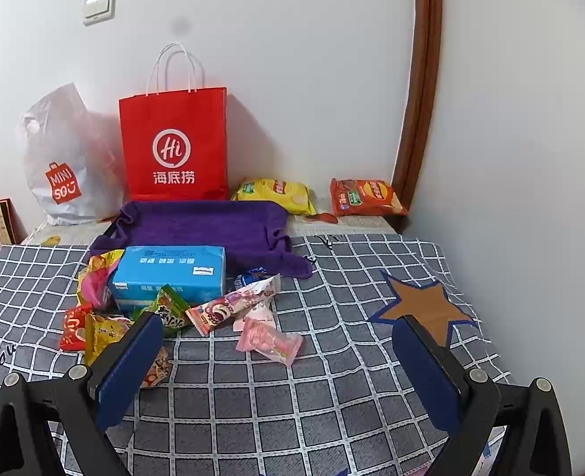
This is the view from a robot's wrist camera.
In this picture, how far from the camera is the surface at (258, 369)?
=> 10.9 in
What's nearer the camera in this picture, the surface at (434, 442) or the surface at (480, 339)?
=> The surface at (434, 442)
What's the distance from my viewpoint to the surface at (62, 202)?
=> 18.1 in
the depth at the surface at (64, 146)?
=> 15.5 in
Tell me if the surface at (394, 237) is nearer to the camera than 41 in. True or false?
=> True
